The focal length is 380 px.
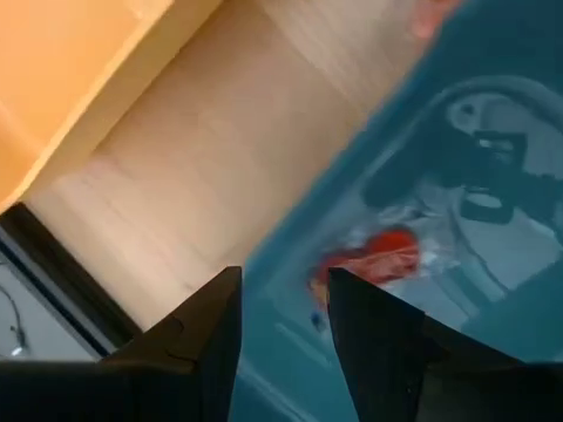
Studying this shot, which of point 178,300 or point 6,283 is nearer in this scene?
point 178,300

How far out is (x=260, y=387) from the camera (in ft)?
0.645

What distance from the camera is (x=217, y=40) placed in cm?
15.0

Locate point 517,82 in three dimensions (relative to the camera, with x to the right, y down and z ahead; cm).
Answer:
(7.8, -4.2, 13.0)

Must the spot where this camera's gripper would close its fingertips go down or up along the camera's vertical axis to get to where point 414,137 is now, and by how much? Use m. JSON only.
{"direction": "up", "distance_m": 0.047}

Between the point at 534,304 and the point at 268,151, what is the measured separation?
119 millimetres

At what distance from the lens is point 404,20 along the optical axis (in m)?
0.131

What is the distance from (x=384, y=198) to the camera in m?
0.152

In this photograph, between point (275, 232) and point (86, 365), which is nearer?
point (86, 365)

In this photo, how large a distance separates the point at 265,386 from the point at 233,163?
116mm

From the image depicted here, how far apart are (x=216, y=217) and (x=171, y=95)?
2.25 inches

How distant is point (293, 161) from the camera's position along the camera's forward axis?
0.517 ft

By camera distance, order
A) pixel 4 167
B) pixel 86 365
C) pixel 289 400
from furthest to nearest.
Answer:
pixel 289 400
pixel 4 167
pixel 86 365

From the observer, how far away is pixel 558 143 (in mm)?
131

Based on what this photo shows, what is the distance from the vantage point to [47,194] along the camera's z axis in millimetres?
197

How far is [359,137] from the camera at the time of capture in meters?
0.148

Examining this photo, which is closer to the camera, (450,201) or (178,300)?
(450,201)

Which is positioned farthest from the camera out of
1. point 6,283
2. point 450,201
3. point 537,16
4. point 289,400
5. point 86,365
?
point 6,283

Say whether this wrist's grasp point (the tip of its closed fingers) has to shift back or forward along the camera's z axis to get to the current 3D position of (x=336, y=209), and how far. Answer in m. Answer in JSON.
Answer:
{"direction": "forward", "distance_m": 0.048}

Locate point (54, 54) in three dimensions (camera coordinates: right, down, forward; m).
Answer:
(-0.103, -0.071, 0.165)

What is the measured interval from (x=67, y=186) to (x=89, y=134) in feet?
0.197

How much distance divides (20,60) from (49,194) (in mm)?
67

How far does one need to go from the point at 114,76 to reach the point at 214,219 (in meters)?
0.078

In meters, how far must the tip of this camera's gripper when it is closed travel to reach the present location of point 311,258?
0.058

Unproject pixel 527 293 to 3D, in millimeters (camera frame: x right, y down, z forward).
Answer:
(93, 31, 149)

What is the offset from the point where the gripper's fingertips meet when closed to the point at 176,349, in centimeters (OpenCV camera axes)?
(-2.0, 0.2, -5.1)

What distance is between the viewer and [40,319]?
8.87 inches
